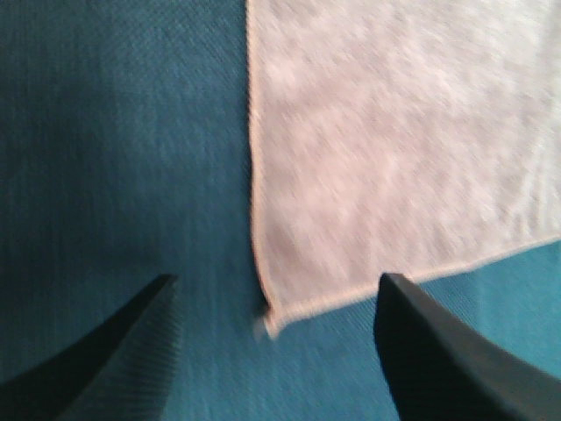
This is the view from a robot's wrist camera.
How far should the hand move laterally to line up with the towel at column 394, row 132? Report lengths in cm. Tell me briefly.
About 5.8 cm right.

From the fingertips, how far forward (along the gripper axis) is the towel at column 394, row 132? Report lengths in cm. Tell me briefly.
10.6 cm along the approach axis.

